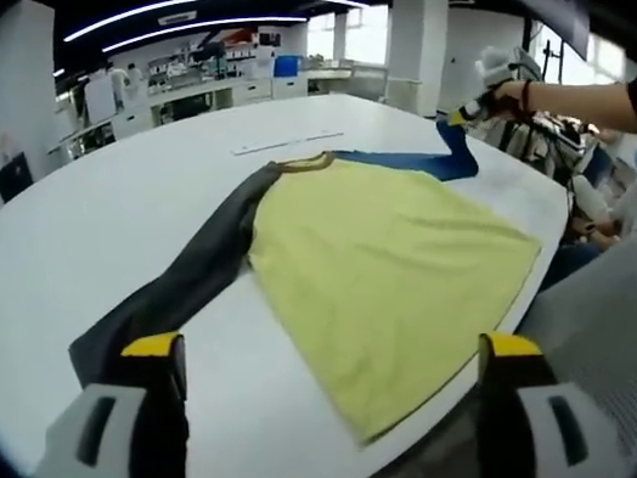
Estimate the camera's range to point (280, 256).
28.8 centimeters

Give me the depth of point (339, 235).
31.7 centimeters

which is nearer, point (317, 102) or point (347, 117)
Point (347, 117)

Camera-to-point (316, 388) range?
17.8 centimeters

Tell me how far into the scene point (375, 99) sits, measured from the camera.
243.2 centimeters

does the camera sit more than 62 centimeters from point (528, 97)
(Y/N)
N

